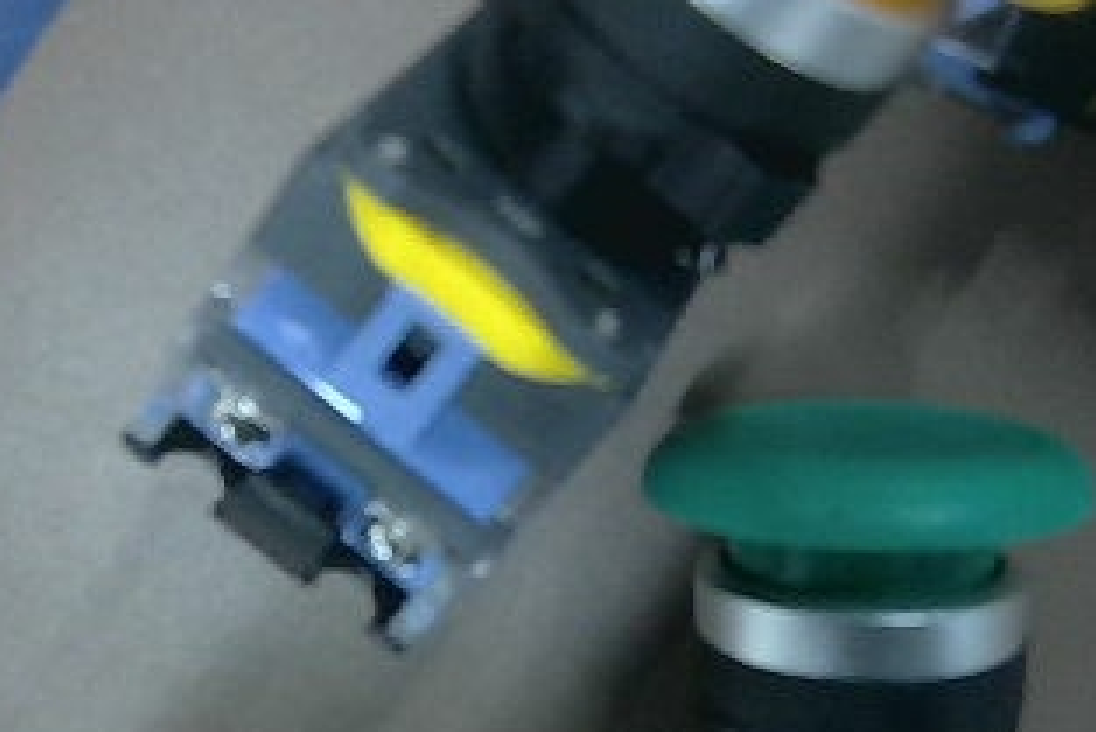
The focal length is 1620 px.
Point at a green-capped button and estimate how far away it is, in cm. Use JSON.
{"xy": [835, 499], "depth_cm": 12.7}
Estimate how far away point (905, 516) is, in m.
0.12
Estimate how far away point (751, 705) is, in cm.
13.6
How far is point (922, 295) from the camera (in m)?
0.16
